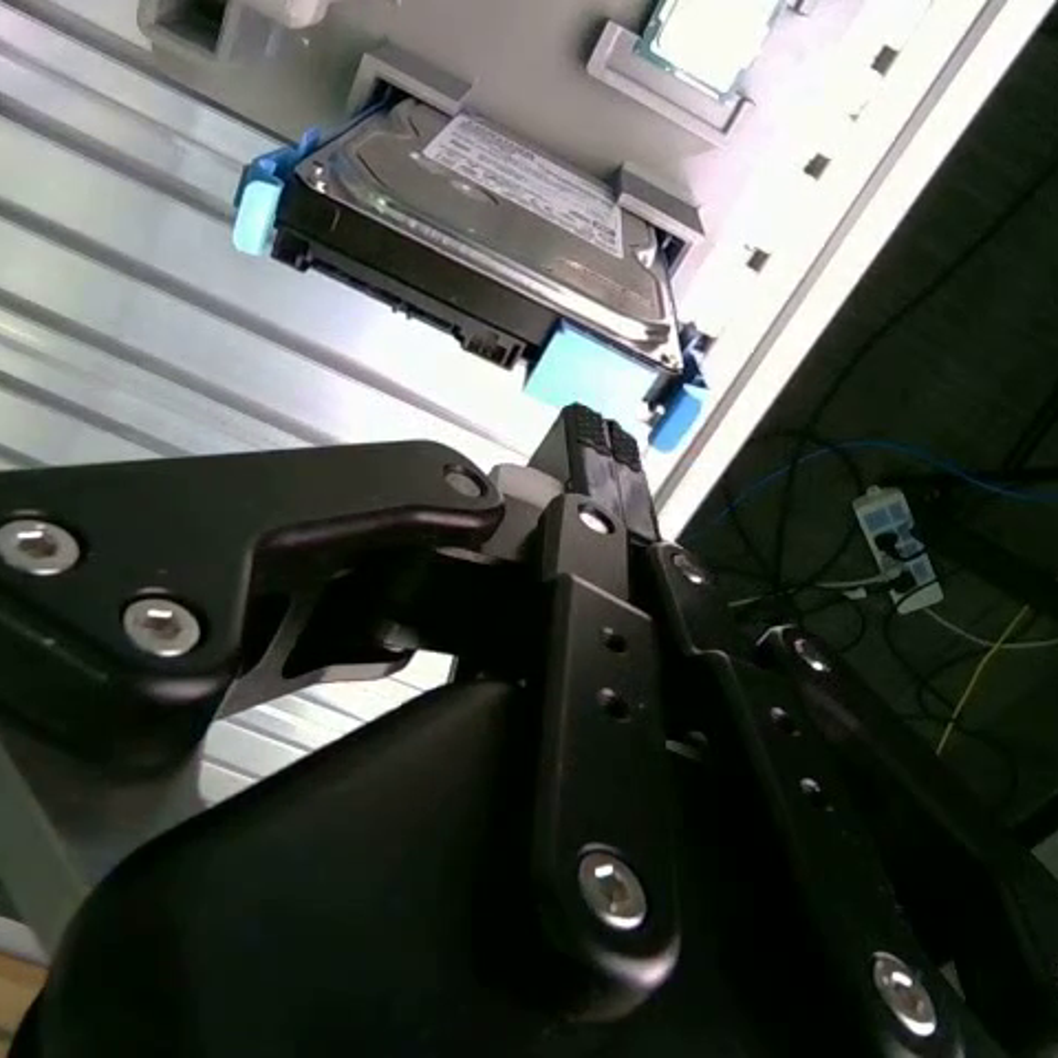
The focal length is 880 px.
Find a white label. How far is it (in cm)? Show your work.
Position in the image: (505, 166)
Endpoints: (440, 132), (619, 226)
Span in the image = √((619 - 440)² + (226 - 132)²) = 202 px
Actual span ≈ 6.1 cm
Distance from the camera = focal length × actual span / span in the image = 880 × 6.1 / 202 = 26.6 cm
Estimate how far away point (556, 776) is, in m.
0.07
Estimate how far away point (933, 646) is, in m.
1.48
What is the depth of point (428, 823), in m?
0.07
